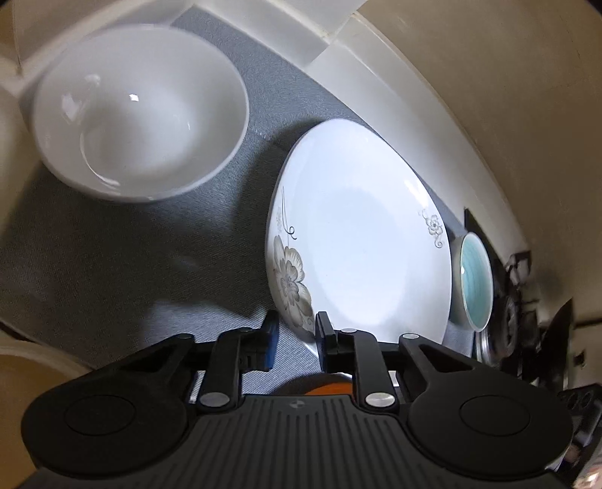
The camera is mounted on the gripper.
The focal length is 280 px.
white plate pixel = x=361, y=241
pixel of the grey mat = x=94, y=263
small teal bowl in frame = Y
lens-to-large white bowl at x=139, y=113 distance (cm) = 15.6
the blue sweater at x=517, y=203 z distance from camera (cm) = no blue sweater in this image
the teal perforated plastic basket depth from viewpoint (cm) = not found
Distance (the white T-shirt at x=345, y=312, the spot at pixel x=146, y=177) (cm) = white T-shirt not found
